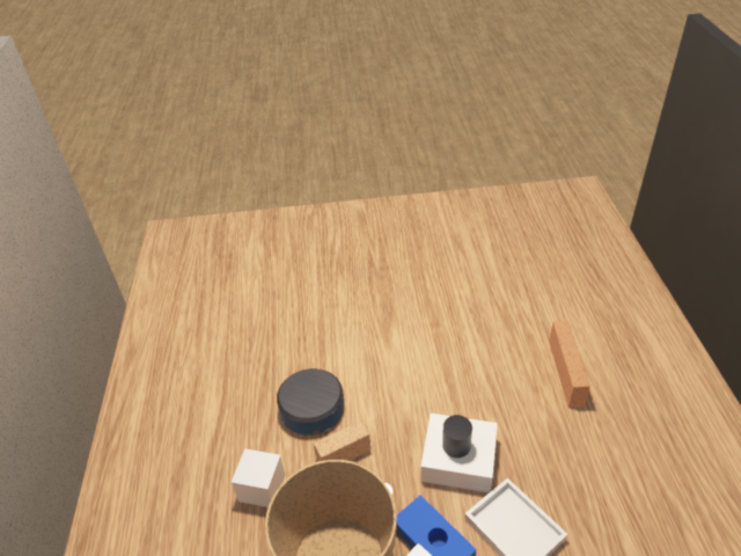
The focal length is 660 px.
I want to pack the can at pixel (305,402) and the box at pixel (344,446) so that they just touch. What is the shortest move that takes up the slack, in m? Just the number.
0.028

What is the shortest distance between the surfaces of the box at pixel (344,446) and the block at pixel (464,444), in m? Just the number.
0.067

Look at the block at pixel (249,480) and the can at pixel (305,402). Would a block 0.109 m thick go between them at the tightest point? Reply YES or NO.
NO.

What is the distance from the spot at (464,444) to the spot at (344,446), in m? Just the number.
0.141

